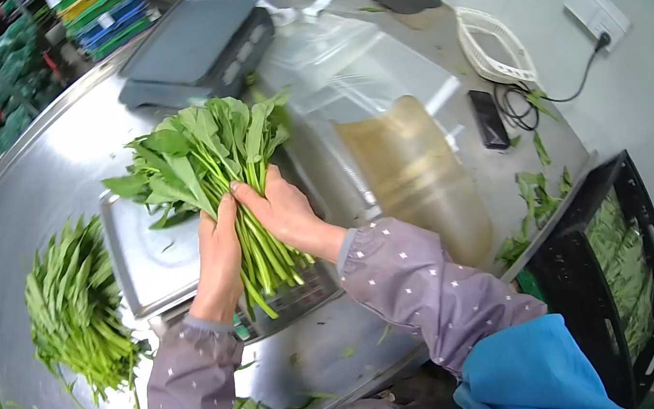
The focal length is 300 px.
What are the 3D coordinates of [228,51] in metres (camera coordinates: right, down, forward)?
(-0.200, -0.334, 0.550)

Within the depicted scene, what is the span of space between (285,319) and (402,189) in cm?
33.1

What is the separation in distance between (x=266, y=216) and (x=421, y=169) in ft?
1.248

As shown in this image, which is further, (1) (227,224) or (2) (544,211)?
(2) (544,211)

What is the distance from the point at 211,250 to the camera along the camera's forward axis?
27.7 cm

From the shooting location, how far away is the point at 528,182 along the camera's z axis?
1.989 feet

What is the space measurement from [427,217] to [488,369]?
1.225 feet

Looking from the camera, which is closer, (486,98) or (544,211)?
(544,211)

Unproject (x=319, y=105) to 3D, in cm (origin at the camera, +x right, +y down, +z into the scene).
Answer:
(-1.4, -21.9, 62.5)

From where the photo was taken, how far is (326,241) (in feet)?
0.973

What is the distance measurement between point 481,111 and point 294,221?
0.617 m

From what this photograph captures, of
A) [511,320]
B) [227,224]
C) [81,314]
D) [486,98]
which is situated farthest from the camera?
[486,98]

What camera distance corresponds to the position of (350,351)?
46.5 centimetres

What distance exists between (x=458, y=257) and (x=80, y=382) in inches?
33.06

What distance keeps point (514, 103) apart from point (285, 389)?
89.0cm

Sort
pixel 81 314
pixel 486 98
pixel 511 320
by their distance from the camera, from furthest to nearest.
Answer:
pixel 486 98, pixel 81 314, pixel 511 320

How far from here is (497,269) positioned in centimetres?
53.6

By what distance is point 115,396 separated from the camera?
0.384 m

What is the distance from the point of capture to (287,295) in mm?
439

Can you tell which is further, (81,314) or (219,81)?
(219,81)

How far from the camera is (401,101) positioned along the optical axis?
59.9 cm

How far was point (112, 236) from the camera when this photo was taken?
393mm

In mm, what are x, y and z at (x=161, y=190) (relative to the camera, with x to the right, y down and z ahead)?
(-219, -22, 351)
